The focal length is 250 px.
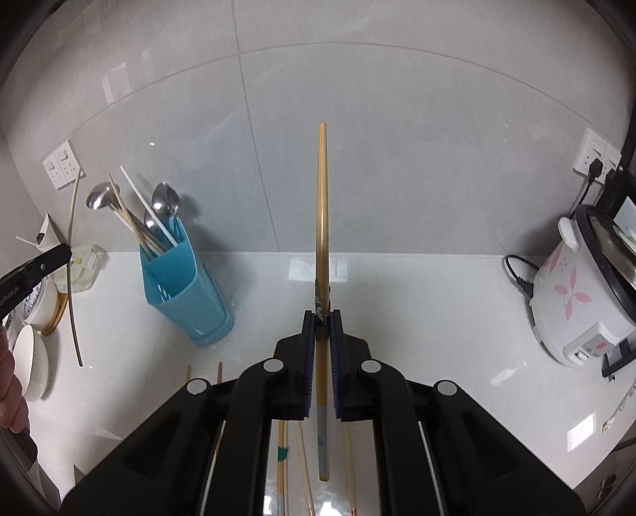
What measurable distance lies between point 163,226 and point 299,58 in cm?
30.9

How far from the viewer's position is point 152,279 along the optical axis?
0.294 m

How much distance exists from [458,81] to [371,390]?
0.314 meters

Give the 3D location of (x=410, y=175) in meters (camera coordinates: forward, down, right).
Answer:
(0.311, -0.115, 0.119)

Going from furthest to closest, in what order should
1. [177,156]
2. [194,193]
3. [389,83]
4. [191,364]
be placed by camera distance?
[194,193] > [191,364] > [177,156] > [389,83]

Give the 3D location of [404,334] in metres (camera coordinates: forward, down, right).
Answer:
(0.343, 0.115, 0.121)

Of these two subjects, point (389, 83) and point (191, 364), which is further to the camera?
point (191, 364)

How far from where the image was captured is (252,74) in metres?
0.211

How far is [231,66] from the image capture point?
0.658 ft

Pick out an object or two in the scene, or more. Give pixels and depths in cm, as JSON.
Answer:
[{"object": "holder", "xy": [186, 293], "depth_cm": 25.1}, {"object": "thicker chopstick", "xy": [322, 206], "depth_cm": 13.4}]

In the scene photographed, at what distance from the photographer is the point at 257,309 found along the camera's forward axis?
1.248 feet

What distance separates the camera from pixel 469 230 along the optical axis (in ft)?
1.249

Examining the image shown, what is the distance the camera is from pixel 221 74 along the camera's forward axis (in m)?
0.207

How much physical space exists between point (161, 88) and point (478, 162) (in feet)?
1.463

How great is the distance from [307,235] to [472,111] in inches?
12.70

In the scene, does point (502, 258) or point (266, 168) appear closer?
point (266, 168)

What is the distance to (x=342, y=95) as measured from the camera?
233mm

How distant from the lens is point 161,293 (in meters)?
0.305
